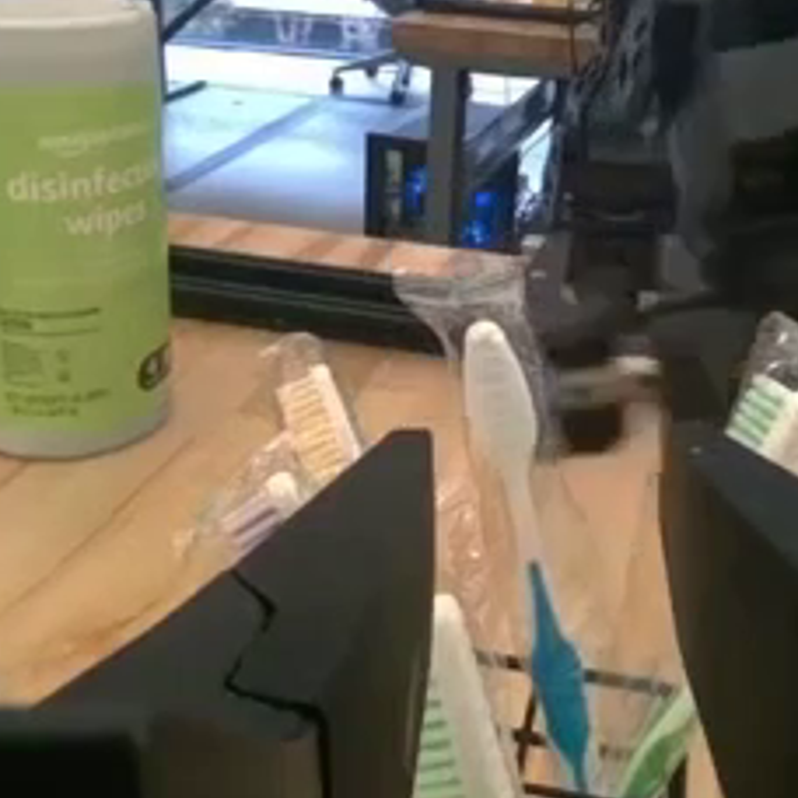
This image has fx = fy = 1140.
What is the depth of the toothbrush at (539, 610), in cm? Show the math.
True size ≈ 10.7 cm
Endpoints: (482, 322), (575, 786)
Size in the image = sqrt((575 - 482)^2 + (786 - 322)^2) = 473 px
Distance from the camera = focal length * true size / size in the image = 1140 * 10.7 / 473 = 25.8 cm
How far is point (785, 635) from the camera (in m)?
0.076
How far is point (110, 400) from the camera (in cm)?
55.6
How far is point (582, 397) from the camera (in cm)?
34.1
